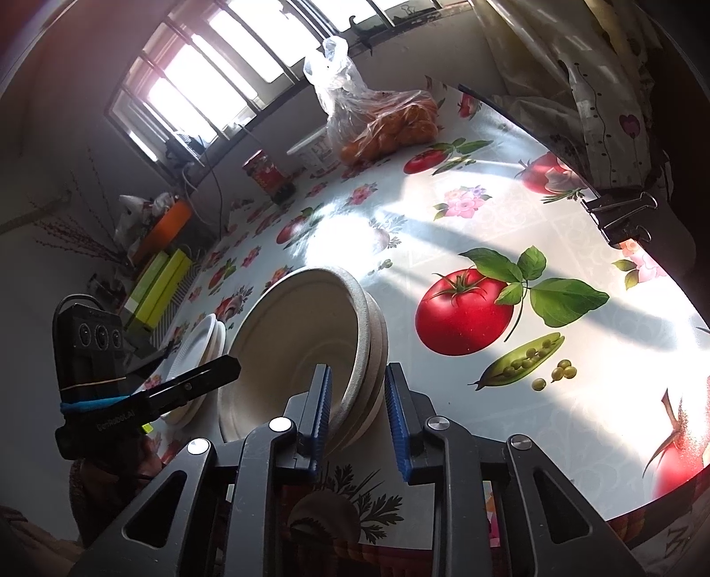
> How far does the camera sit from the spot at pixel (570, 395)?
A: 4.9 cm
B: 19.8 cm
C: 9.8 cm
C
> what depth is the spot at pixel (506, 333) at
A: 6.6 cm
B: 31.1 cm
C: 14.3 cm
C
> Which is the far one, the spot at pixel (449, 185) or the spot at pixel (170, 359)?
A: the spot at pixel (449, 185)
B: the spot at pixel (170, 359)
B
> Work out how far the spot at pixel (419, 160) is from the camera's viewpoint.
A: 34.0 cm
B: 67.3 cm
A
> The spot at pixel (363, 152) vs the spot at pixel (496, 247), which is nearer the lens?
A: the spot at pixel (363, 152)
B: the spot at pixel (496, 247)
B
> So how far is the spot at pixel (496, 247) from the spot at pixel (419, 160)?
A: 11.0 cm
B: 22.3 cm
B
